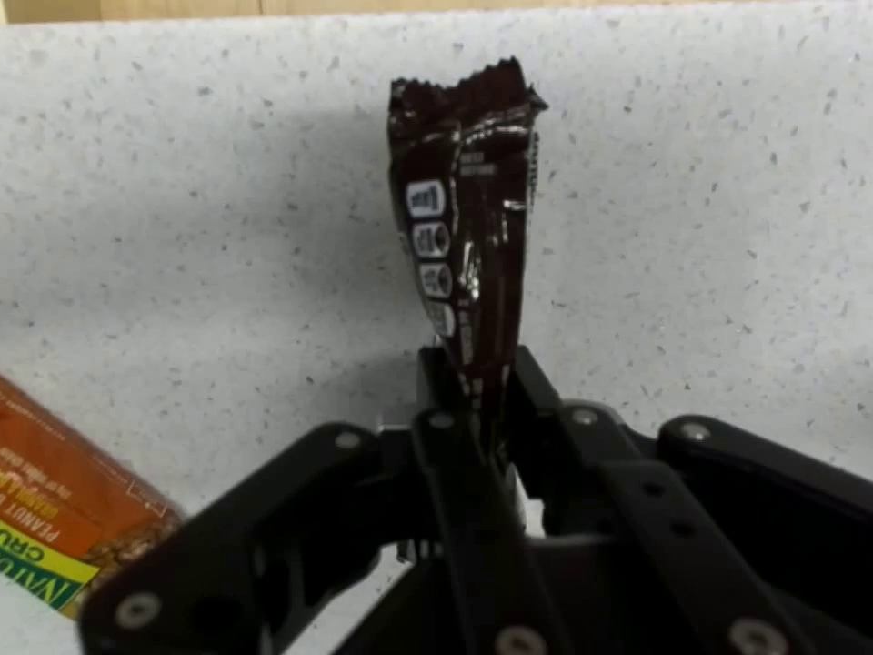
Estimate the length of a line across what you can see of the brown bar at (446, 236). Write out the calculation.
Real span ~ 2.6 cm
Edge pixels: (400, 231), (525, 247)
Span in pixels = sqrt((525 - 400)**2 + (247 - 231)**2) = 126 px
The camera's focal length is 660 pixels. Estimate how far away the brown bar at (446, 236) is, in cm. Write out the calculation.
Depth = focal length * real span / span in pixels = 660 * 2.6 / 126 = 13.6 cm
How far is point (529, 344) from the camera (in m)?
0.20
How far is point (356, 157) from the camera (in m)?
0.18
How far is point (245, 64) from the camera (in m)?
0.17
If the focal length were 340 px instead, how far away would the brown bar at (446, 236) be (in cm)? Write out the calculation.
Depth = focal length * real span / span in pixels = 340 * 2.6 / 126 = 7.0 cm
